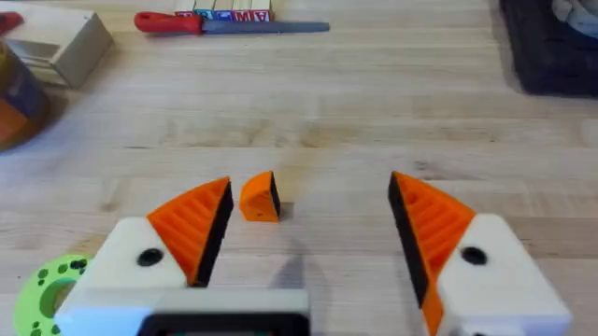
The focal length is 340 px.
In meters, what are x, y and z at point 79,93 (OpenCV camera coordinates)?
(-0.327, -0.102, 0.500)

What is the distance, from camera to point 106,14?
0.591 m

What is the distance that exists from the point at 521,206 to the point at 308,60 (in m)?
0.343

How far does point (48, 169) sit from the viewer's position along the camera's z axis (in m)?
0.435

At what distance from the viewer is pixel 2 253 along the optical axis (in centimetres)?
38.1

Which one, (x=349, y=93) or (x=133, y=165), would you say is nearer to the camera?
(x=133, y=165)

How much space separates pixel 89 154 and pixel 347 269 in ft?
1.174

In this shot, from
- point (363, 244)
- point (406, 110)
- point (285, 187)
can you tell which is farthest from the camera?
point (406, 110)

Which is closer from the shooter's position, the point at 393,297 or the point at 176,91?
the point at 393,297

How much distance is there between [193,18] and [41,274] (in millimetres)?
405

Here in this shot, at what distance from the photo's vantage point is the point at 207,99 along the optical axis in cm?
48.6

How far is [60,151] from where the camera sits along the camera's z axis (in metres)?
0.448

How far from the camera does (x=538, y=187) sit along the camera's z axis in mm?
401

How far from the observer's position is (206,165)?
43.0 cm

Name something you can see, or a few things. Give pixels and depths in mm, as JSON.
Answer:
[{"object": "white box", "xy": [61, 42], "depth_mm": 480}, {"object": "red-handled screwdriver", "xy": [173, 23], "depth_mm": 539}]

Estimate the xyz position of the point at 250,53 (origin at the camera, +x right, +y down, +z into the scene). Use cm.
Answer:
(-8.1, -17.0, 53.1)

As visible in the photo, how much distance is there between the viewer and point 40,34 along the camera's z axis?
48.9cm

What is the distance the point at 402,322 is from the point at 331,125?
24.7 cm
